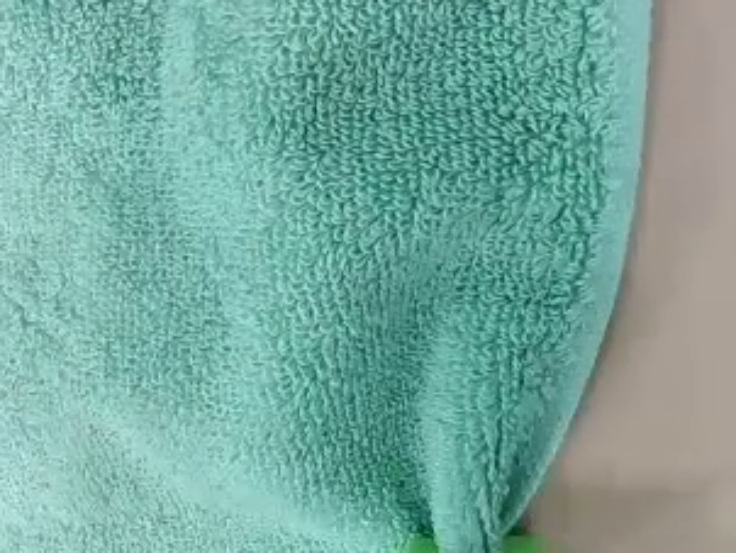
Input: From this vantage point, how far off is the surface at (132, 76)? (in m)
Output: 0.14
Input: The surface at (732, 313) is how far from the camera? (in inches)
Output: 5
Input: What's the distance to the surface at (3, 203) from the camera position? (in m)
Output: 0.15
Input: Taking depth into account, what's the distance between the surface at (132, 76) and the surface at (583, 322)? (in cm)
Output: 8
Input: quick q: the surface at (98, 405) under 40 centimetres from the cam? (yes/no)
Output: yes
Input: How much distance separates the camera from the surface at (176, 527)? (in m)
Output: 0.16
